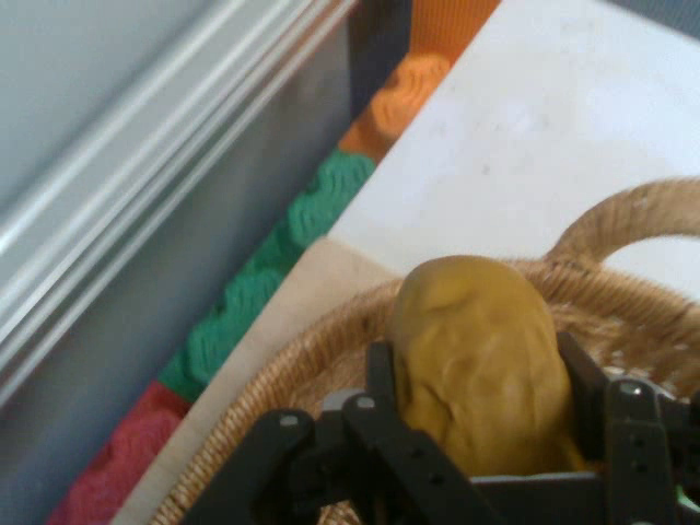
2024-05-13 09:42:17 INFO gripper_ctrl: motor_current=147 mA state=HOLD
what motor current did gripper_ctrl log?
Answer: 147 mA
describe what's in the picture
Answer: A black gripper is around a lumpy yellow-brown object over a woven basket on a white surface, with colourful fabric and a grey metallic-looking panel to the left.
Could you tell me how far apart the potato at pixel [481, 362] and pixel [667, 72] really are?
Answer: 37 centimetres
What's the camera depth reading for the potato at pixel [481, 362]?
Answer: 15 centimetres
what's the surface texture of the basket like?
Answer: woven, with wrapped strands
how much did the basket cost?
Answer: Can't tell the basket's price from a photo.
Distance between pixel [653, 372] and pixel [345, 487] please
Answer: 21 centimetres
